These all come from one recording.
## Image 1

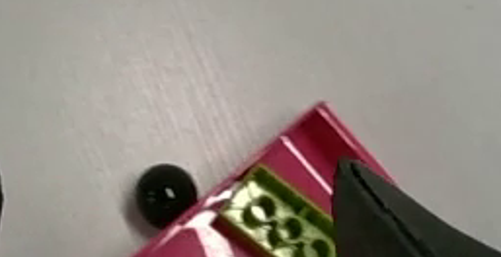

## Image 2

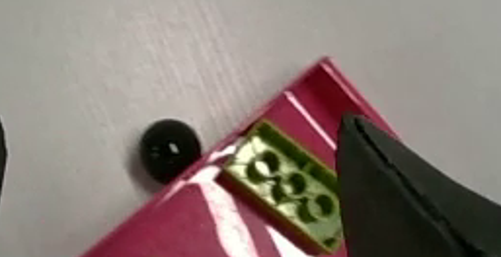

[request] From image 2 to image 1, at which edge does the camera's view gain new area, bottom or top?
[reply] Top
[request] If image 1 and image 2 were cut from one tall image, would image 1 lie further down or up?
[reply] Up
